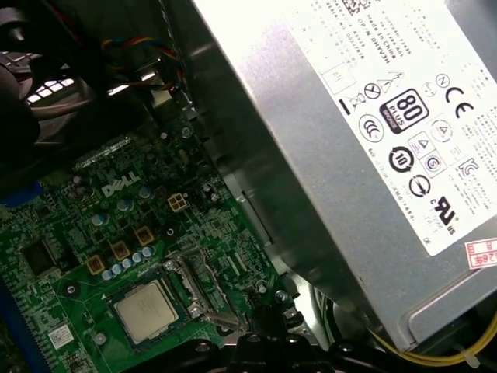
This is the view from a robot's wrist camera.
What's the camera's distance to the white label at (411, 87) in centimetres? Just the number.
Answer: 8.2
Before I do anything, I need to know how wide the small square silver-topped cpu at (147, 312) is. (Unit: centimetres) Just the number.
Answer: 3.3
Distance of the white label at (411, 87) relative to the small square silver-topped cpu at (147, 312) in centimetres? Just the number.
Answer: 19.4
